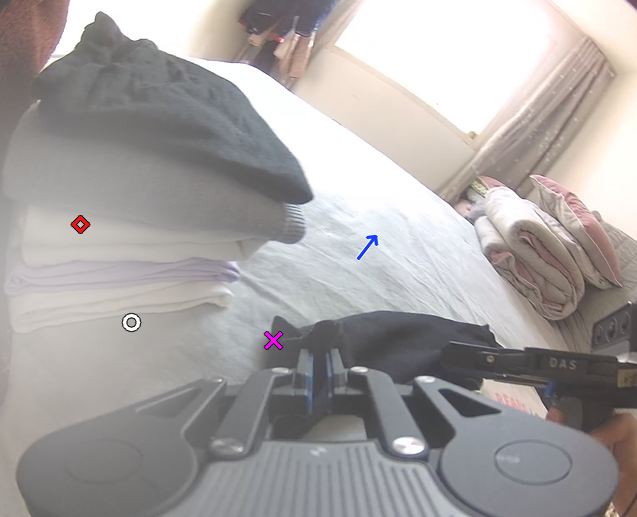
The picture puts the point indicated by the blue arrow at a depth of 52.6 cm.
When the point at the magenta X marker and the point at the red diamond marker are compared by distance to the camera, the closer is the point at the red diamond marker.
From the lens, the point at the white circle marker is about 17.1 cm away.
